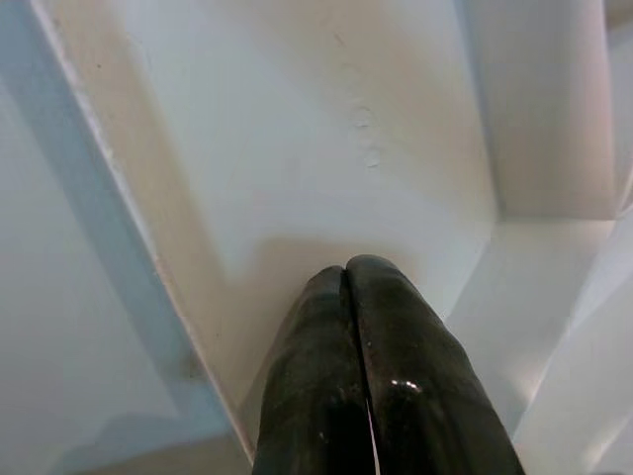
What is the depth value of the surface at 241,43? No need to be exact. Write numbers in words. -> nine centimetres
Say how far the surface at 241,43 is from the surface at 413,261. No need to be exact. Write numbers in words. -> nine centimetres
Which is nearer to the camera, would you say: the surface at 413,261 or the surface at 179,113? -> the surface at 179,113
Let me know the depth of the surface at 225,281. No need to be exact. Write numbers in words. -> nine centimetres
How far do you reckon the surface at 121,267 is from the surface at 480,149? No need to be exact. Write numbers in words. -> fourteen centimetres
distance from the surface at 179,113 to the surface at 331,268? No need to be exact. Write numbers in words. -> five centimetres
